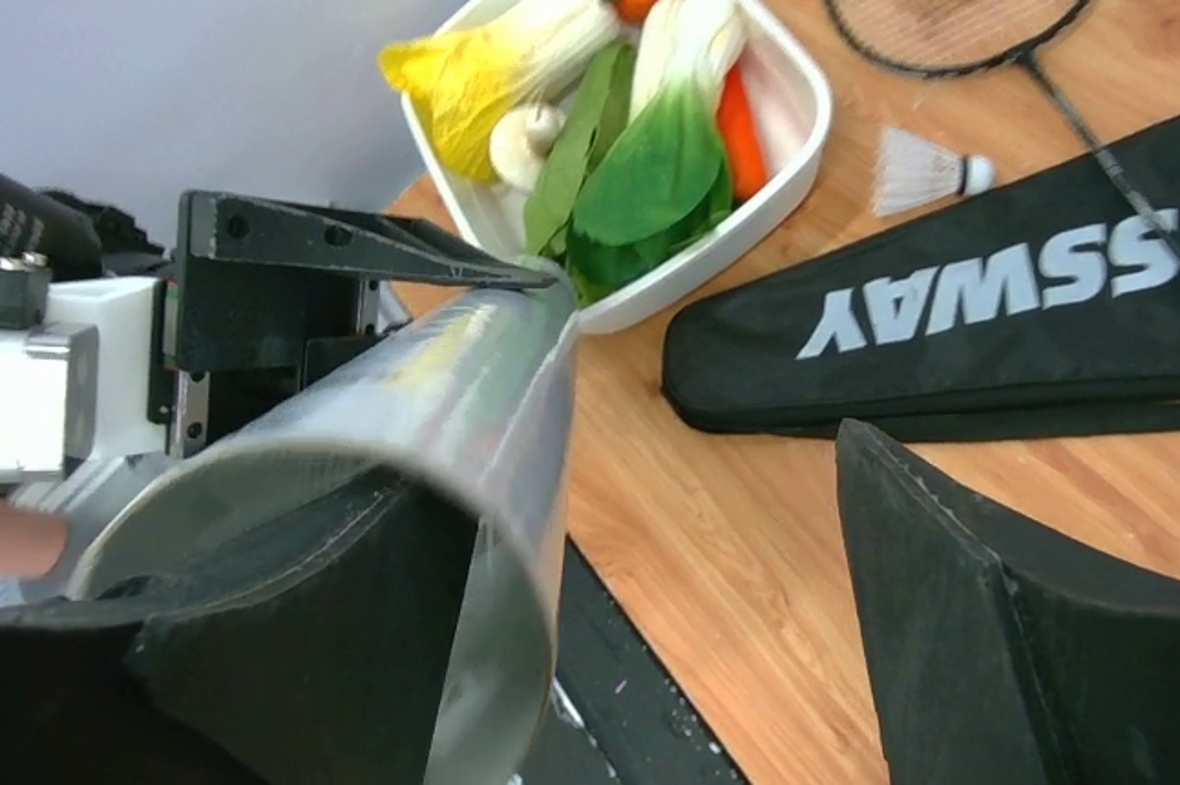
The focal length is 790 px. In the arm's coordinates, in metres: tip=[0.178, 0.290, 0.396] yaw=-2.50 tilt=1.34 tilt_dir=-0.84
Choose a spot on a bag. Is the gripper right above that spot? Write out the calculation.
Bag: at (1003, 320)
Going straight down, the gripper lands at: (874, 628)
Error right in the image ≈ 0.101 m
Error up in the image ≈ 0.178 m
Image right, in the arm's axes = (cos(yaw), sin(yaw)) = (cos(-2.50), sin(-2.50)) = (-0.801, -0.598)
Image up, in the arm's axes = (-sin(yaw), cos(yaw)) = (0.598, -0.801)
Move = error right · image right + error up · image up = 0.101 · (-0.801, -0.598) + 0.178 · (0.598, -0.801) = (0.026, -0.203) m
Goal = tip + move = (0.178, 0.290) + (0.026, -0.203) = (0.204, 0.087) m
Length of the move = √(0.026² + (-0.203)²) = 0.205 m
Lined up (within 0.02 m)? 0.205 ≥ 0.02, so no
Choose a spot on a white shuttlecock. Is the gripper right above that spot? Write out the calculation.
White shuttlecock: at (927, 174)
Going straight down, the gripper lands at: (874, 628)
Error right in the image ≈ 0.072 m
Error up in the image ≈ 0.280 m
Image right, in the arm's axes = (cos(yaw), sin(yaw)) = (cos(-2.50), sin(-2.50)) = (-0.801, -0.598)
Image up, in the arm's axes = (-sin(yaw), cos(yaw)) = (0.598, -0.801)
Move = error right · image right + error up · image up = 0.072 · (-0.801, -0.598) + 0.280 · (0.598, -0.801) = (0.110, -0.267) m
Goal = tip + move = (0.178, 0.290) + (0.110, -0.267) = (0.288, 0.023) m
Length of the move = √(0.110² + (-0.267)²) = 0.289 m
Lined up (within 0.02 m)? 0.289 ≥ 0.02, so no
